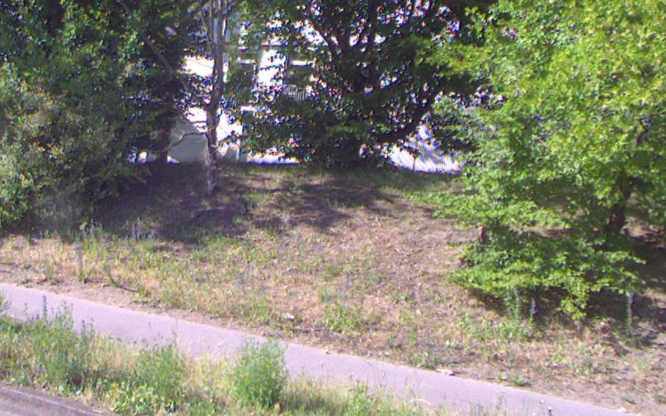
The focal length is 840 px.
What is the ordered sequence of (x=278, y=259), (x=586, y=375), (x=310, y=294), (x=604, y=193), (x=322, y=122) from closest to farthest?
(x=586, y=375) → (x=604, y=193) → (x=310, y=294) → (x=278, y=259) → (x=322, y=122)

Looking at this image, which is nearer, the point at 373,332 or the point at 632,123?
the point at 632,123

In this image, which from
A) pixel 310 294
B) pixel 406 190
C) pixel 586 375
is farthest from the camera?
pixel 406 190

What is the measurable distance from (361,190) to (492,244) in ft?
12.5

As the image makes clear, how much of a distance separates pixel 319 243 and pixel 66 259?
12.4ft

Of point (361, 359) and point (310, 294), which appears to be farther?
point (310, 294)

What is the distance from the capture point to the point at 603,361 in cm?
963

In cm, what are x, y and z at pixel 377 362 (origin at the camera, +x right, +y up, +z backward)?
(45, -159, -918)

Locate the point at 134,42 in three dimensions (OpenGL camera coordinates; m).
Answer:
(-3.63, 2.94, -15.04)

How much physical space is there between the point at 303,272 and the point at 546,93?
3.84 m

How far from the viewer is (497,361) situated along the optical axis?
30.6 feet

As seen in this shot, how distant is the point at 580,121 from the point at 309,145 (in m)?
6.68

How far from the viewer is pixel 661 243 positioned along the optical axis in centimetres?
1223

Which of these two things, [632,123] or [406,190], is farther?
[406,190]

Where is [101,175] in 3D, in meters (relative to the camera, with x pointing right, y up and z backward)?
(-3.85, 0.53, -13.53)

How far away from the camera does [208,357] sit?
7213 mm

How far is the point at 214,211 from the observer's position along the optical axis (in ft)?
45.0

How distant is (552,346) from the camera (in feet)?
32.4

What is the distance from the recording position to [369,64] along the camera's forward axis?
1655cm

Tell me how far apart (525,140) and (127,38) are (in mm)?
9642

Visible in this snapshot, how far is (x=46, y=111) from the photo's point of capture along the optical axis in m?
13.2

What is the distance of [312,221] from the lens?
1335cm

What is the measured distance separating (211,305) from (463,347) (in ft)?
9.87
